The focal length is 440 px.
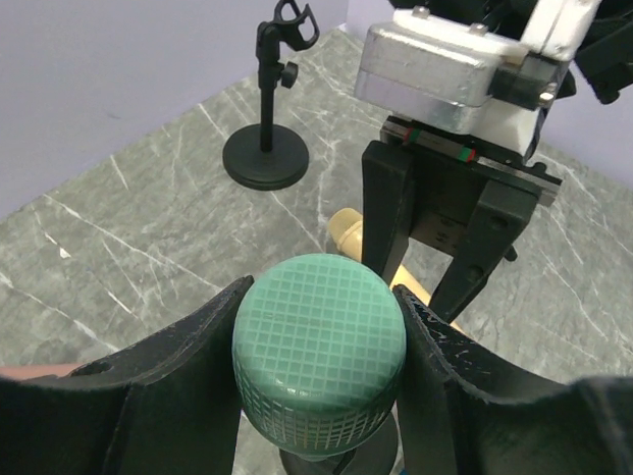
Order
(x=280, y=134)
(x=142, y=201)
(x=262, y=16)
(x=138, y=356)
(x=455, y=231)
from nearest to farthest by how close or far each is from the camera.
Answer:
(x=138, y=356), (x=455, y=231), (x=142, y=201), (x=280, y=134), (x=262, y=16)

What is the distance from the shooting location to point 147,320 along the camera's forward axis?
464mm

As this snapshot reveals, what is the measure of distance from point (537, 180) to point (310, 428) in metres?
0.145

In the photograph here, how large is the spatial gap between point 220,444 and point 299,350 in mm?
36

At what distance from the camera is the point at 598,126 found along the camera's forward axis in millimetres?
654

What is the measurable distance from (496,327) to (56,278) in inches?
19.14

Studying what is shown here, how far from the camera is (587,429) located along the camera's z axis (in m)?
0.037

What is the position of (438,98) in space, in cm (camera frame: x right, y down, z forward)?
(3.9, -4.4, 13.7)

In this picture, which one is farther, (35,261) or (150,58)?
(150,58)

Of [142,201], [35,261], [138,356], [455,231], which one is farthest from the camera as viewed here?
[142,201]

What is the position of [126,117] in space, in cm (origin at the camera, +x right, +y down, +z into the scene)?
(-24.6, -15.6, 58.7)

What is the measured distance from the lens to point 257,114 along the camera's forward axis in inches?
26.05

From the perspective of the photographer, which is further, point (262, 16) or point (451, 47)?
point (262, 16)

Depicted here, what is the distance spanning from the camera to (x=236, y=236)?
0.533 m

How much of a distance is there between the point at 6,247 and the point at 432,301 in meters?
0.485

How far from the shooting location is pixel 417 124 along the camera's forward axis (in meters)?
0.192

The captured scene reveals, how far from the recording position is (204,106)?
0.661m

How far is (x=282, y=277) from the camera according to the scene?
0.327 ft

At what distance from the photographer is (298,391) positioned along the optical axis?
0.279 feet

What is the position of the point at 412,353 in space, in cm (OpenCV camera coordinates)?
(2.2, 2.7, 10.1)

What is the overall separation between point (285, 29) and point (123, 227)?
0.290 meters

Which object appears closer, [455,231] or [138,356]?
[138,356]

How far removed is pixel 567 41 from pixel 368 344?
0.105 m
